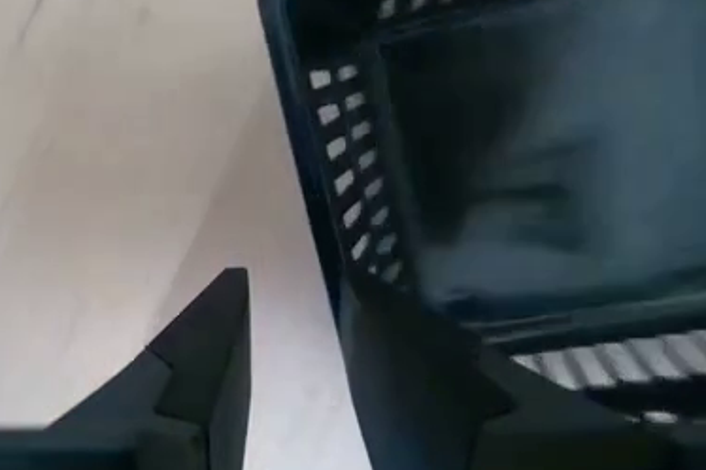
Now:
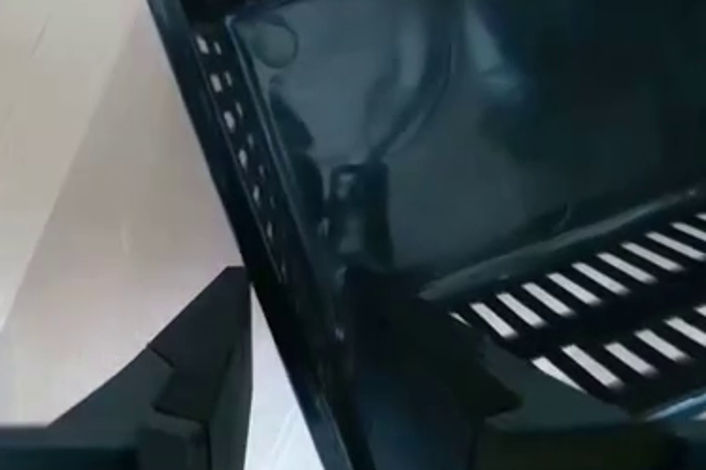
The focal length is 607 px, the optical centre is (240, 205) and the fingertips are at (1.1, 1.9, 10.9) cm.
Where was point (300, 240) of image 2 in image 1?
[409, 257]
